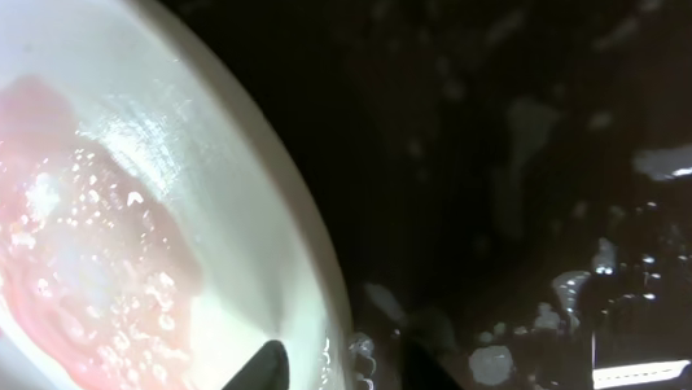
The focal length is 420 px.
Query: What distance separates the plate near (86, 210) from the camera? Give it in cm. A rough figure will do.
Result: 11 cm
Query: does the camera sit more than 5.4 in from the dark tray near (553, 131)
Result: no
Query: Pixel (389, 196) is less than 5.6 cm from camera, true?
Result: no
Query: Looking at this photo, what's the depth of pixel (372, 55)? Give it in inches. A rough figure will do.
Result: 3 in
